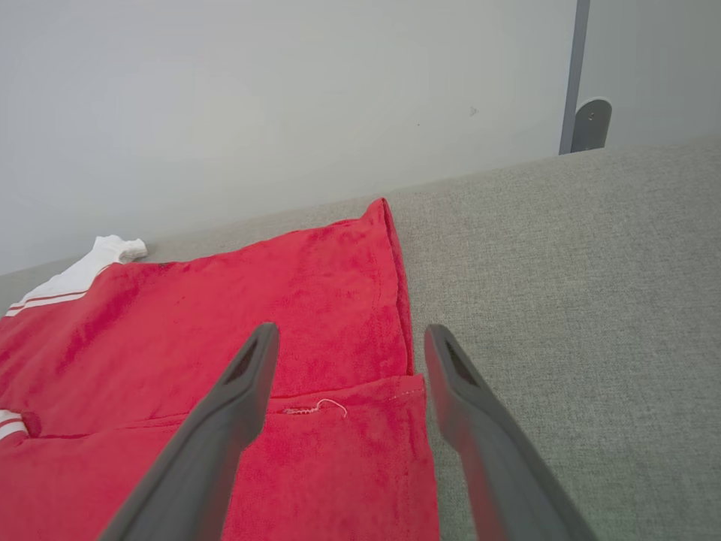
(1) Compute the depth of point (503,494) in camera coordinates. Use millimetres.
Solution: 60 millimetres from the camera.
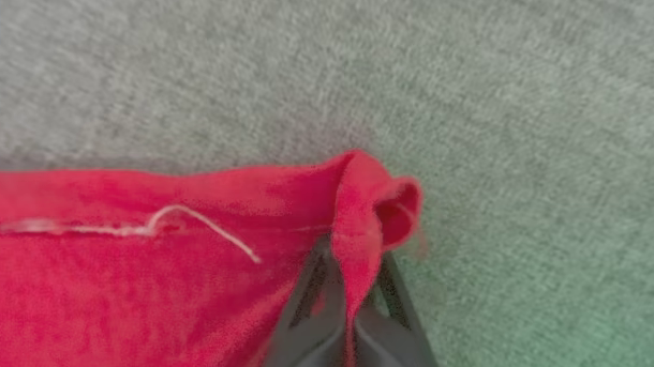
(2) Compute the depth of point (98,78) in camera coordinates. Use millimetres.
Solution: 120 millimetres from the camera.
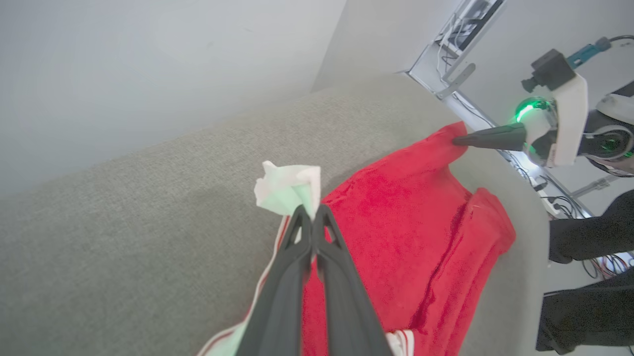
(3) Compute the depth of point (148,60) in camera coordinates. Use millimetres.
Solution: 319 millimetres from the camera.
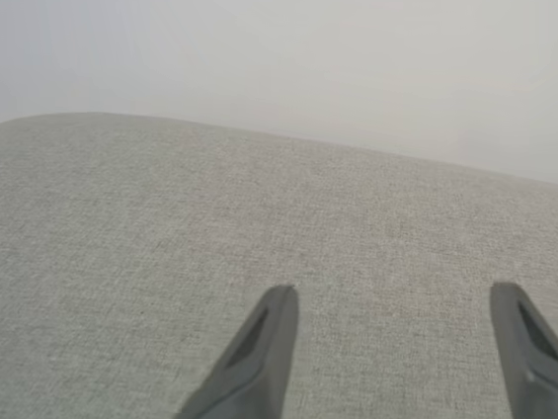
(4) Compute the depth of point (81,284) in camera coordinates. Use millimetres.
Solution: 247 millimetres from the camera.
